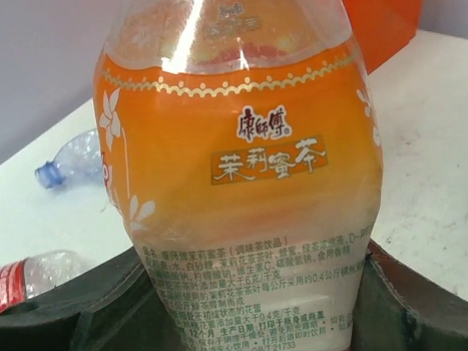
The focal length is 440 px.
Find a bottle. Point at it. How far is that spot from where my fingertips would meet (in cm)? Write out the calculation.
Where the fingertips would meet: at (266, 229), depth ~ 14.9 cm
Bottle: at (244, 148), depth ~ 8.5 cm
Ahead = object depth - fingertip depth = 8.5 - 14.9 = -6.4 cm
Right of the fingertips ~ -0.2 cm
Down from the fingertips ~ -2.3 cm
Total distance = sqrt(ahead**2 + right**2 + down**2) = sqrt((-6.4)**2 + (-0.2)**2 + (-2.3)**2) = 6.8 cm
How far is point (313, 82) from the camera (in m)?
0.09
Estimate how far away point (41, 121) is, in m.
0.65
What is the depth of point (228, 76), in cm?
8.3
